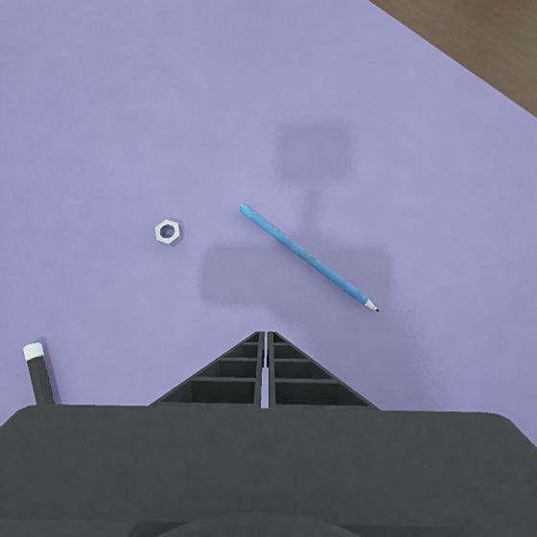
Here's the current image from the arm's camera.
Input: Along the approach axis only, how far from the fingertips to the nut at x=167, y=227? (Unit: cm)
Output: Roughly 12.2 centimetres.
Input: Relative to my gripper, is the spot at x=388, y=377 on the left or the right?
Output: Right.
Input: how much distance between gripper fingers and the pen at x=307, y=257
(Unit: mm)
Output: Roughly 109 millimetres.
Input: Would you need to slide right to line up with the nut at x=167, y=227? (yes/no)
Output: No.
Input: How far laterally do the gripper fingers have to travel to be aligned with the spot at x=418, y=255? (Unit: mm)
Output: Right by 127 millimetres.
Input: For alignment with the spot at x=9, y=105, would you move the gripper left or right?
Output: Left.
